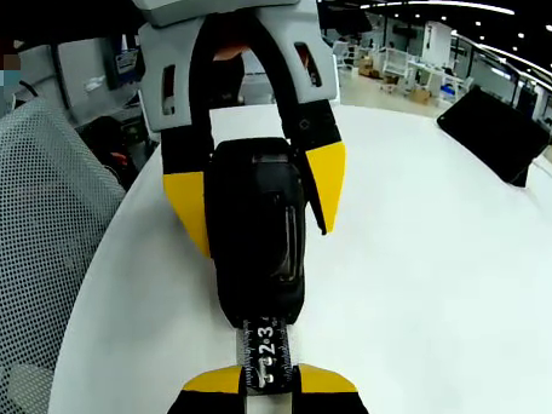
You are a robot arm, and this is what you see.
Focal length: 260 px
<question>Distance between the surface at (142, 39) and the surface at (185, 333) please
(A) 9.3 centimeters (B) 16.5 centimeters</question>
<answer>B</answer>
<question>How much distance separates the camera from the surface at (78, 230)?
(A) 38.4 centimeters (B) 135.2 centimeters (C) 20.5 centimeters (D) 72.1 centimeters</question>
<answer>C</answer>
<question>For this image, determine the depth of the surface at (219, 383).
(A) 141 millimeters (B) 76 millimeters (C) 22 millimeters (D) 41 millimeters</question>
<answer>B</answer>
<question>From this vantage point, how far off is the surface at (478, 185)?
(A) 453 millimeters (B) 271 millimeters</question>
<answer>B</answer>
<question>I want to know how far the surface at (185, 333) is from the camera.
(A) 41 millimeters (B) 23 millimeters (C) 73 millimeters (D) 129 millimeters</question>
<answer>D</answer>
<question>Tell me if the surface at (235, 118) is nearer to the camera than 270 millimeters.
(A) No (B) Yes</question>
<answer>A</answer>
